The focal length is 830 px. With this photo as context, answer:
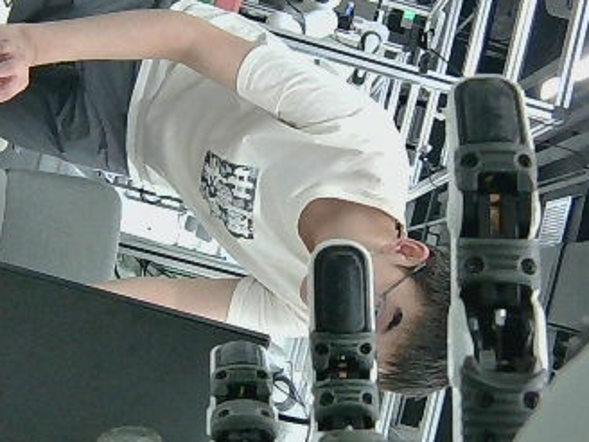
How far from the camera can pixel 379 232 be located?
1342 mm

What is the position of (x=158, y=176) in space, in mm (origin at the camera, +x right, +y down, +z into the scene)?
(-248, -80, 1522)

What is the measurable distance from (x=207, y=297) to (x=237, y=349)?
1.183 meters

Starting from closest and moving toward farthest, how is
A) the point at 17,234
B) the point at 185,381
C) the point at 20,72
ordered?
1. the point at 185,381
2. the point at 20,72
3. the point at 17,234

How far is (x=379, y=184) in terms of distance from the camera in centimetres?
133.3

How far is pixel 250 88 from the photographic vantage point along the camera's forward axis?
1319mm

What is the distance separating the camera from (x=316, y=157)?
133.3cm

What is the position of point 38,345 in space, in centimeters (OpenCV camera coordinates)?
(-16.9, 8.2, 54.6)

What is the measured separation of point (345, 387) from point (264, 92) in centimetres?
112.0

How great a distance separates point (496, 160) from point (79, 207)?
5.464ft

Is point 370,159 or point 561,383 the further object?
point 370,159

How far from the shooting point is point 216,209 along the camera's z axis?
4.700 feet

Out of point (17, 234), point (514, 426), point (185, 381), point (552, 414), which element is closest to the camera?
point (552, 414)

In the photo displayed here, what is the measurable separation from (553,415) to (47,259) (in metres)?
1.801

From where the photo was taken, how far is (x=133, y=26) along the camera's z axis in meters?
1.268

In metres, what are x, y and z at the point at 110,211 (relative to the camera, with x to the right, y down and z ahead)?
(-0.395, -0.021, 1.784)

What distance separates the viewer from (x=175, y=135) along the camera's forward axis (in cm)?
144.4

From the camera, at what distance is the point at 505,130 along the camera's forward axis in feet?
0.601

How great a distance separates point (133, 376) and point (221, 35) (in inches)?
34.40

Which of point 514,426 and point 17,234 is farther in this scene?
point 17,234

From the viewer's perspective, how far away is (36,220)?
176.6 centimetres

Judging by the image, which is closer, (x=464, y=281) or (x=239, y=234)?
(x=464, y=281)

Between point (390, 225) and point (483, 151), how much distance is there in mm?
1180
